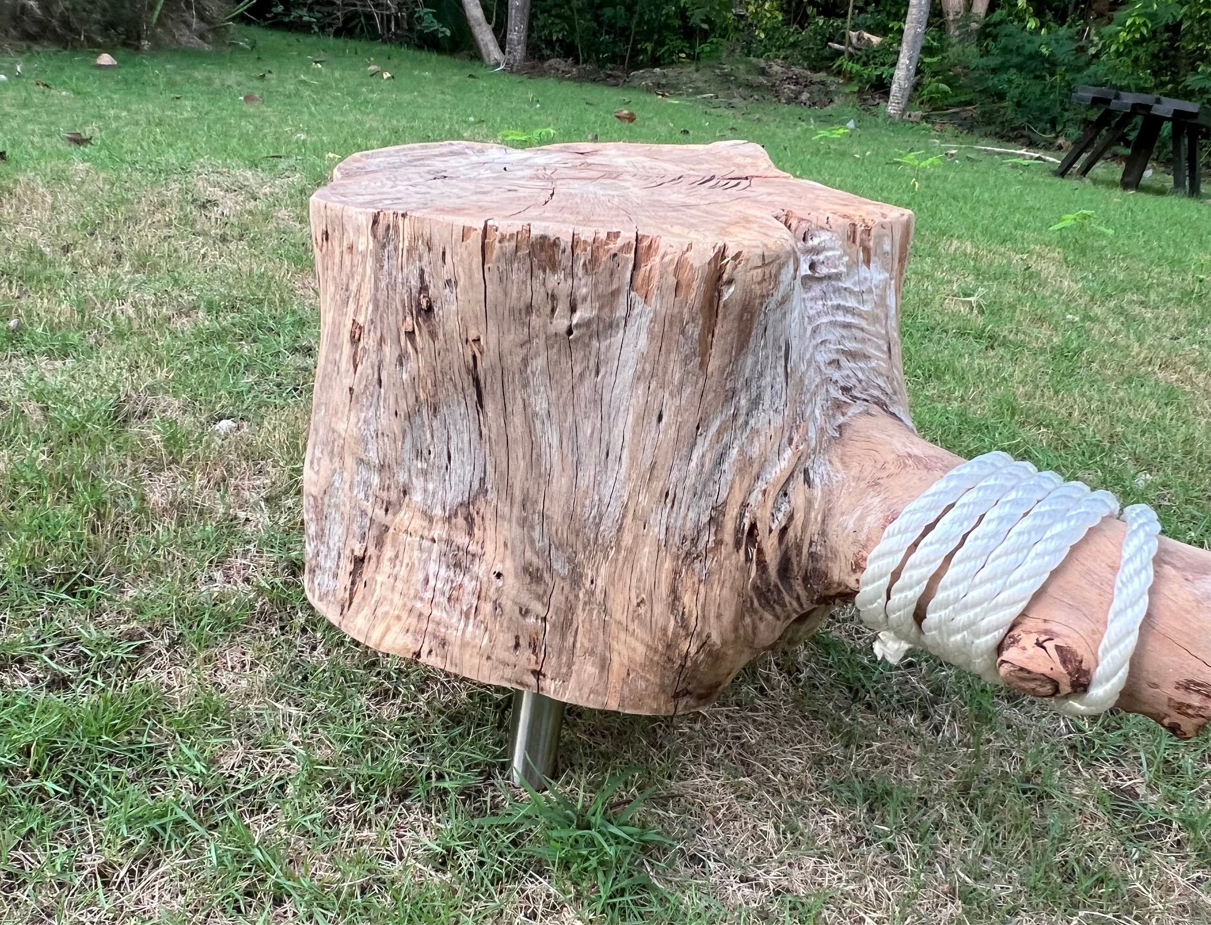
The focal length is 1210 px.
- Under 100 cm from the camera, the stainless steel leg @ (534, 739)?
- yes
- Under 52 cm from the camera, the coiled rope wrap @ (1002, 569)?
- no
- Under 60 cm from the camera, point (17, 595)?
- no
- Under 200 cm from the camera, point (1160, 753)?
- yes
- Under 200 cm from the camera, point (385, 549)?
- yes
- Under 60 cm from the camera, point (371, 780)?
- no
